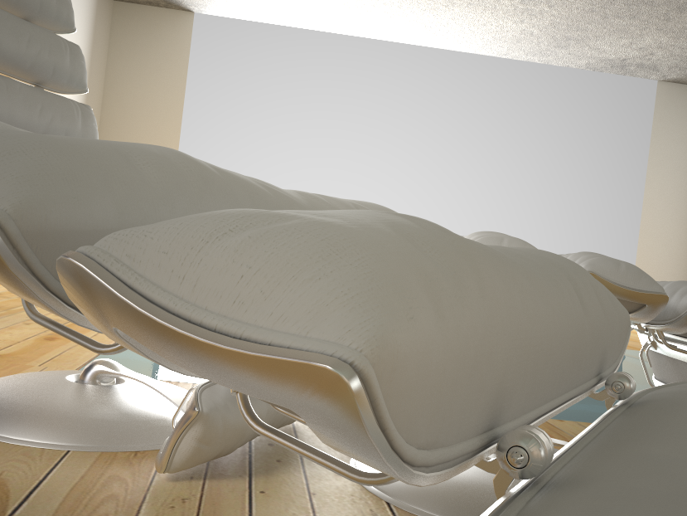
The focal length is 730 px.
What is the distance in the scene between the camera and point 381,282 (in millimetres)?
232

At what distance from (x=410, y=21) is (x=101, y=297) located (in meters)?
6.50

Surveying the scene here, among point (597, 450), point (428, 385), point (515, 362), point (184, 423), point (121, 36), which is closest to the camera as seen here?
point (428, 385)

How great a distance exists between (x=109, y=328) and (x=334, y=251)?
0.29ft

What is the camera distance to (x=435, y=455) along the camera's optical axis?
0.84 ft

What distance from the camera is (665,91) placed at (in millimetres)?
7373

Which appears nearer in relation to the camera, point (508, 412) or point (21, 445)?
point (508, 412)

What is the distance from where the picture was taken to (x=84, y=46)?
231 inches

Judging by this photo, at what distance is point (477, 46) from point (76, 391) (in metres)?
6.22

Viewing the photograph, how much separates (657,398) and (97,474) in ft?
2.78

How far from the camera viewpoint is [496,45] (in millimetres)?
6790

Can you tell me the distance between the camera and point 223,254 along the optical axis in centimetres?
23

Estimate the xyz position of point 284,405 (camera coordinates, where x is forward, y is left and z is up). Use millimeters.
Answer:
(215, 17, -43)

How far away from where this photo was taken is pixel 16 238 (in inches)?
10.9

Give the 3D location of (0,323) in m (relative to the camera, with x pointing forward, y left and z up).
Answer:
(2.51, 1.19, -0.23)

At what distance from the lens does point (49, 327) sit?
1.30 ft

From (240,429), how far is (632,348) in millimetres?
4119

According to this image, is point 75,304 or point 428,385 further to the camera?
point 75,304

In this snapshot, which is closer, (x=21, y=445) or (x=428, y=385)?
(x=428, y=385)

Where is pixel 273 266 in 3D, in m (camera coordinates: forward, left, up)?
(0.23, 0.02, 0.00)

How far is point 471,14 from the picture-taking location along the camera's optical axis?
238 inches

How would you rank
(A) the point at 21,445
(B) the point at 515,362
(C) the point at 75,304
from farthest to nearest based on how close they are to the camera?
(A) the point at 21,445
(B) the point at 515,362
(C) the point at 75,304

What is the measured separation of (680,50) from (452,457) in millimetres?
6978
